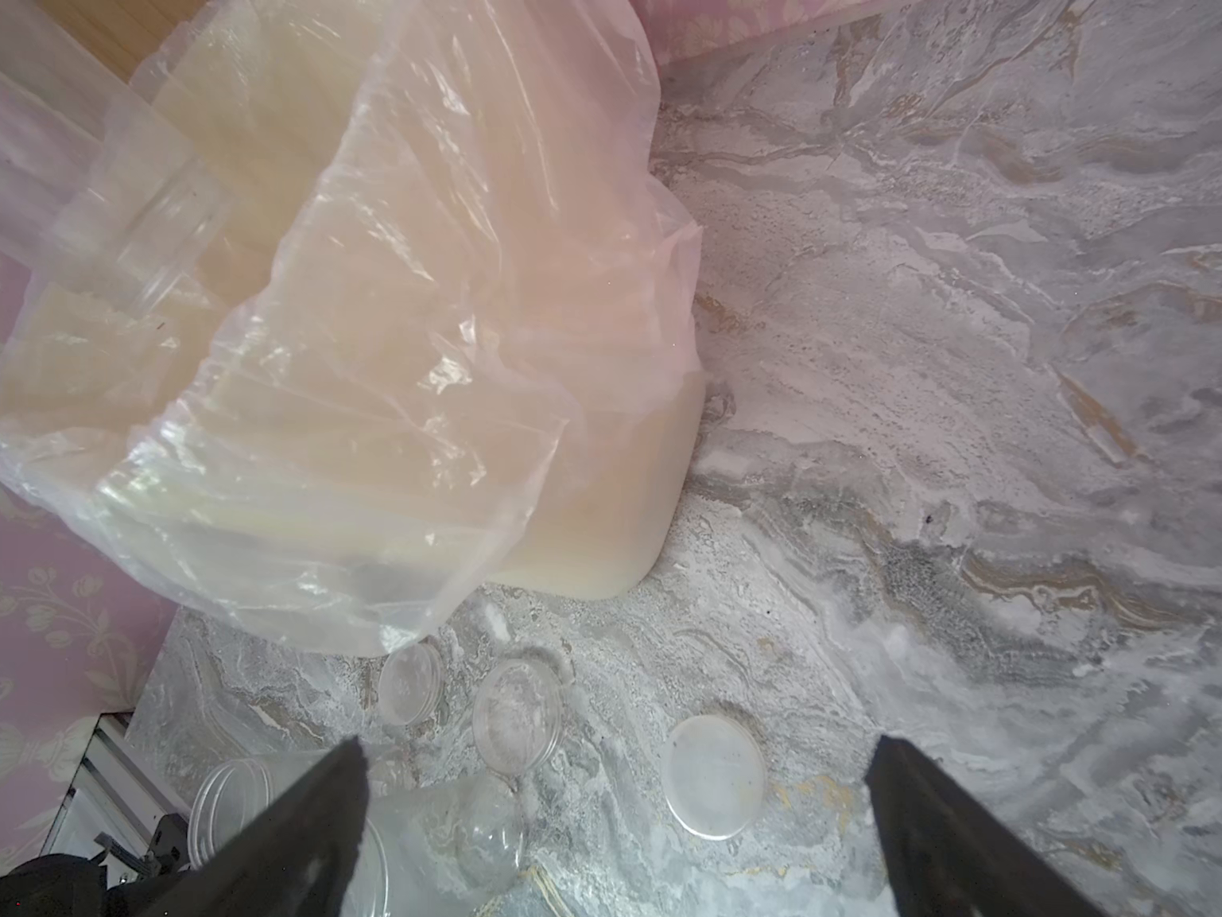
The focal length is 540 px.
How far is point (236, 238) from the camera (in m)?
0.273
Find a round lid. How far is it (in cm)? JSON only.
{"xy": [711, 763], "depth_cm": 29.2}
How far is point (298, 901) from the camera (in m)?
0.081
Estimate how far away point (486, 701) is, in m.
0.376
